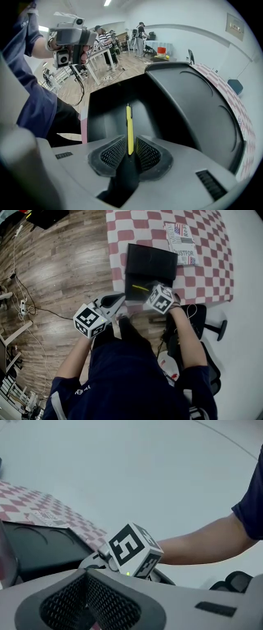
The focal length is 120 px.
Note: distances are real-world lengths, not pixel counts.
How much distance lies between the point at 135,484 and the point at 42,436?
1.356 metres

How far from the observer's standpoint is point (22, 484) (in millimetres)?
1080

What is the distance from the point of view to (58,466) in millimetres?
1055

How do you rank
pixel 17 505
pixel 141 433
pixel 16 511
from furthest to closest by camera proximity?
pixel 141 433 > pixel 17 505 > pixel 16 511

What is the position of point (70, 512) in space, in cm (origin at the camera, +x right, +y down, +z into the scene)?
(-49.8, -9.9, 93.3)

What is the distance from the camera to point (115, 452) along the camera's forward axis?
103.8 cm

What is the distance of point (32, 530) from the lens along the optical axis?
0.772ft

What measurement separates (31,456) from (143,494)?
1.468 metres

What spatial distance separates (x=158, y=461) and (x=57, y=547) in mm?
1072

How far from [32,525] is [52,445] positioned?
1.381 metres

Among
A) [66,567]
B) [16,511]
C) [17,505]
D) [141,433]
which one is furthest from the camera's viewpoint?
[141,433]

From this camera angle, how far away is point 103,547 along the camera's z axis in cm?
22.4

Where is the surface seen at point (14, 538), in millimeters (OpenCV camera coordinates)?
(-219, 36, 167)

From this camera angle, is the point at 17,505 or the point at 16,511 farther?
the point at 17,505

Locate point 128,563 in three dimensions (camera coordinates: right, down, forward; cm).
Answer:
(-0.3, 6.0, 19.5)

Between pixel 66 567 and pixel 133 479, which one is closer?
pixel 66 567

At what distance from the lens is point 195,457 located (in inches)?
40.64

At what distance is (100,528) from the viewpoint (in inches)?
41.92

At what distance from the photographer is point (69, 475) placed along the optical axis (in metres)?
1.060

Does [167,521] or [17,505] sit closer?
[17,505]

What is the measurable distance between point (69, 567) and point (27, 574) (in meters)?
0.110

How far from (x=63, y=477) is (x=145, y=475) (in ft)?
2.690

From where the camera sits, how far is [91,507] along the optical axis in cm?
107.7
